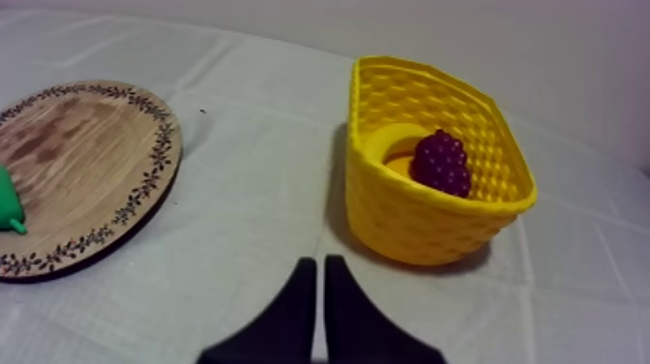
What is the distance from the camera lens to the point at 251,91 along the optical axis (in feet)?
1.576

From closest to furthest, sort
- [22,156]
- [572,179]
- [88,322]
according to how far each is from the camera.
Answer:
[88,322] → [22,156] → [572,179]

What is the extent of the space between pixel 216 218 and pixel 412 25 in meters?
0.445

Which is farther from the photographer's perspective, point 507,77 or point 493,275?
point 507,77

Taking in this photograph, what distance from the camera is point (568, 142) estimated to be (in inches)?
24.26

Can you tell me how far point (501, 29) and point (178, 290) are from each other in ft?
1.957

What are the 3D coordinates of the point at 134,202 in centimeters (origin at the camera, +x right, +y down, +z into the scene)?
(-18.0, 1.7, 30.2)

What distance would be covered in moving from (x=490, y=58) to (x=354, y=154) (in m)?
0.429

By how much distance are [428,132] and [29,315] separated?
0.458 meters

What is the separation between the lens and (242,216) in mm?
336

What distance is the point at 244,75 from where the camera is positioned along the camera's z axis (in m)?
0.505

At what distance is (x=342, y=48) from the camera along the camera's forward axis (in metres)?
0.607

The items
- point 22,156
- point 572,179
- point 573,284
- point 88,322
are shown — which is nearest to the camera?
point 88,322

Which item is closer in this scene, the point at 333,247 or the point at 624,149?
the point at 333,247

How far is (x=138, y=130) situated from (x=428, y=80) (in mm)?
337

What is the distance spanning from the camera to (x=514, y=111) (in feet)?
2.060

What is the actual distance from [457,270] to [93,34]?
26.07 inches

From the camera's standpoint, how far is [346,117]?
0.484m

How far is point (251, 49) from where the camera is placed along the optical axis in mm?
563

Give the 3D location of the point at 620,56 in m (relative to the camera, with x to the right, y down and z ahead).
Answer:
(0.534, -0.238, 0.527)

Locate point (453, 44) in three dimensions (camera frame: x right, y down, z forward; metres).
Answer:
(0.196, -0.233, 0.577)

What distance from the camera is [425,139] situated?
41.9cm

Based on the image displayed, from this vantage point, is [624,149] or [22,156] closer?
[22,156]
